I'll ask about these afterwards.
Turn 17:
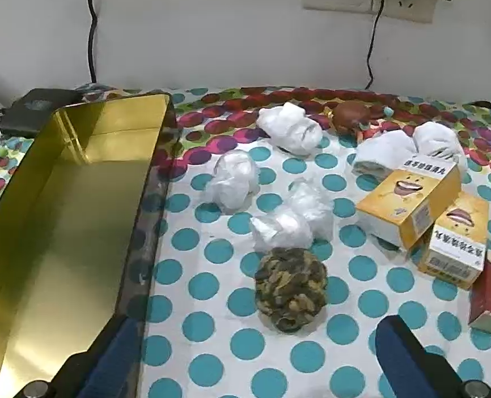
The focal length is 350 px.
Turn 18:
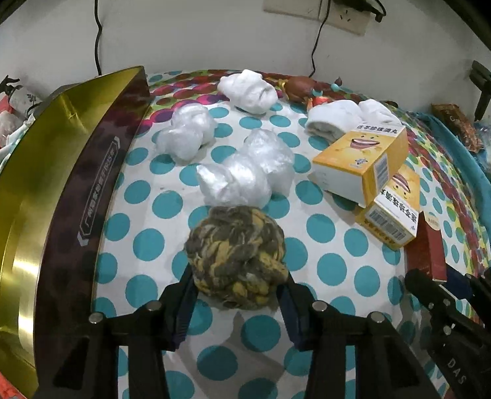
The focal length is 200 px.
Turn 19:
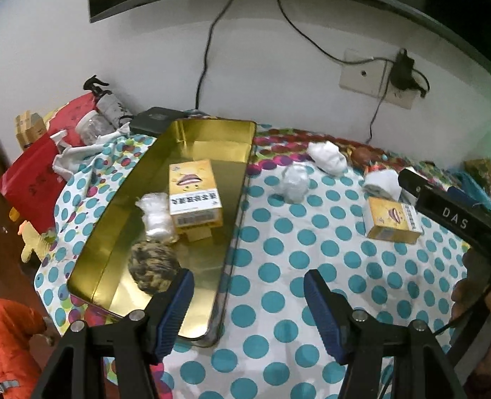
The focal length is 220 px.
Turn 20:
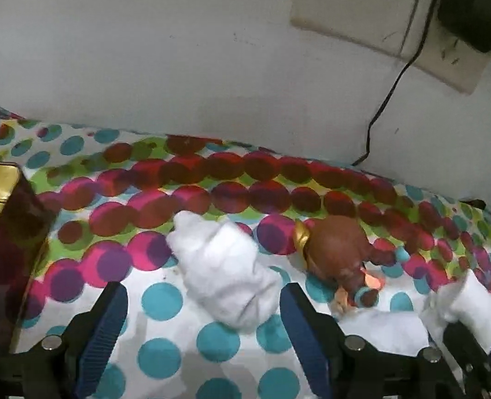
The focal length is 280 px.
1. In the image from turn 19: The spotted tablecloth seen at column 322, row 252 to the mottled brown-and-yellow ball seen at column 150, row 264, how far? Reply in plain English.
The straight-line distance between the spotted tablecloth seen at column 322, row 252 and the mottled brown-and-yellow ball seen at column 150, row 264 is 19.0 cm.
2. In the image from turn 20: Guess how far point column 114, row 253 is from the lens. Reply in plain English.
Point column 114, row 253 has a depth from the camera of 16.6 cm.
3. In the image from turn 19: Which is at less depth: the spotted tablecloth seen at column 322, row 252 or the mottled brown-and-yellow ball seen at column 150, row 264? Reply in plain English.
Between the mottled brown-and-yellow ball seen at column 150, row 264 and the spotted tablecloth seen at column 322, row 252, the nearer to the camera turns out to be the mottled brown-and-yellow ball.
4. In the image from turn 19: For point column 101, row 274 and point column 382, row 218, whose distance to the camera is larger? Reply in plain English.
Between point column 101, row 274 and point column 382, row 218, the one lying at greater depth is point column 382, row 218.
